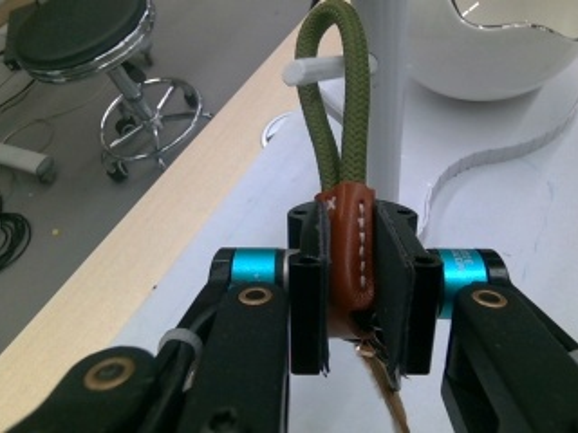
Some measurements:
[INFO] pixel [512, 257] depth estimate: 22.8 cm
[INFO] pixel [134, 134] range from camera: 123.2 cm
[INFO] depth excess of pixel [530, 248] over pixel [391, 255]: 14.7 cm
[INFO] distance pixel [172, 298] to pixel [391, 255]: 21.2 cm
